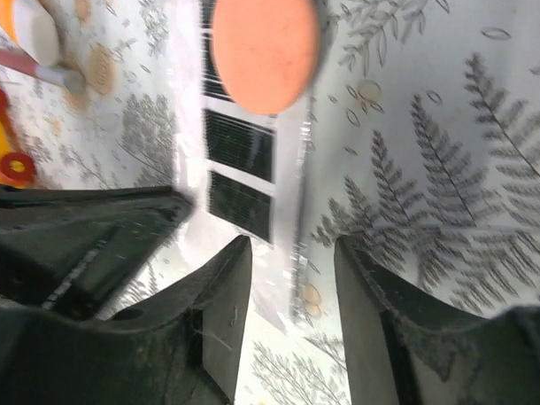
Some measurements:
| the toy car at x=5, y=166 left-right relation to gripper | Left. |
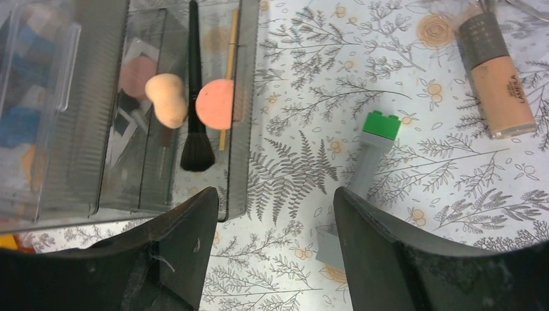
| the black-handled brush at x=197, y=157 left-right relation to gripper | Left. |
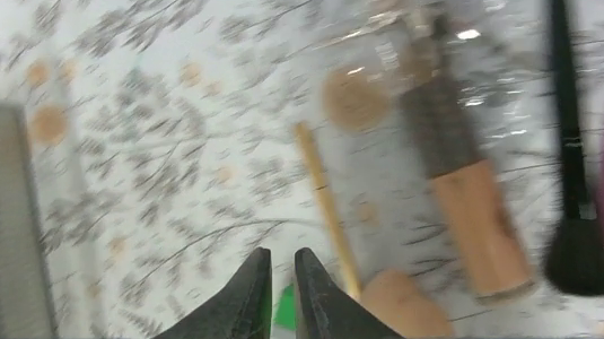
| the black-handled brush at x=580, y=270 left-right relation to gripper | Right. |
